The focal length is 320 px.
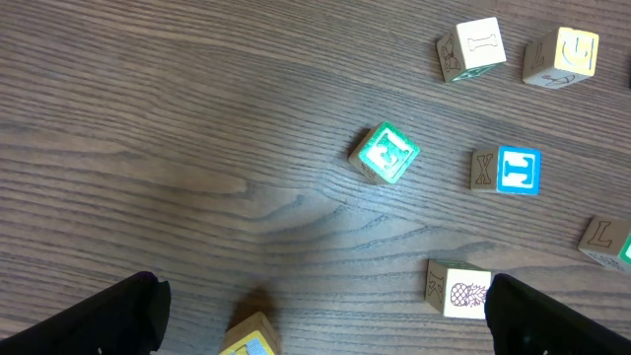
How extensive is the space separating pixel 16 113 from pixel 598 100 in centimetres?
42.6

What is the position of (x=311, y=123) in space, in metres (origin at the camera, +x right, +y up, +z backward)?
(-0.004, 0.039, -0.229)

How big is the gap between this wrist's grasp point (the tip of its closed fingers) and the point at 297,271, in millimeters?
133

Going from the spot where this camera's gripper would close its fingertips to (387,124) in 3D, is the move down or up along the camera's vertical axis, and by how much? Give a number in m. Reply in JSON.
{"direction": "up", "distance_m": 0.068}

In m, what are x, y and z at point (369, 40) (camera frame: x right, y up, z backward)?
(0.039, 0.102, -0.236)

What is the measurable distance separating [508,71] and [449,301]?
0.586 ft

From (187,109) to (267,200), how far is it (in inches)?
3.29

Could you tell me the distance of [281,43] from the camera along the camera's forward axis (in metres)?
0.229

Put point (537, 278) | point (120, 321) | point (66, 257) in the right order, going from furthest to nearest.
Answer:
point (537, 278), point (66, 257), point (120, 321)

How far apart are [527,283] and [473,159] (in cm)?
10.3

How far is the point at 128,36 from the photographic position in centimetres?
21.9

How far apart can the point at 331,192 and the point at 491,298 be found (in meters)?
0.144

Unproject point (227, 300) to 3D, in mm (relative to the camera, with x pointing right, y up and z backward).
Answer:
(-61, -83, -218)

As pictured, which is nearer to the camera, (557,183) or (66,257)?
(66,257)

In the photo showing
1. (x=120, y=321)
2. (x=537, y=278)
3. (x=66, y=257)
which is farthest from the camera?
(x=537, y=278)

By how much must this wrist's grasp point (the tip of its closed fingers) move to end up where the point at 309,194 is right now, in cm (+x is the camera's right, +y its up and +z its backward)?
(-0.4, 2.2, -13.1)

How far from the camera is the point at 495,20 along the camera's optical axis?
21.3cm

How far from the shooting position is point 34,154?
20.9 centimetres

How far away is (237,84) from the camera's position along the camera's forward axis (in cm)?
22.5

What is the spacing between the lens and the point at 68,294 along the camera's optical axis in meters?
0.208

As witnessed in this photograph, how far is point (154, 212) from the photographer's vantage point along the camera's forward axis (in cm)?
21.6

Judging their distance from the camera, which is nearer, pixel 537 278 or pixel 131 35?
pixel 131 35

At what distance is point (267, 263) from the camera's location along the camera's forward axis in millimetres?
222

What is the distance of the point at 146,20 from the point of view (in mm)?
221

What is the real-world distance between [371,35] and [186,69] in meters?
0.135

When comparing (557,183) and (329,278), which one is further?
(557,183)

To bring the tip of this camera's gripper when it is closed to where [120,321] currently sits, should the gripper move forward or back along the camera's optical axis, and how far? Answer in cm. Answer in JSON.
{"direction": "back", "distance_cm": 2.0}
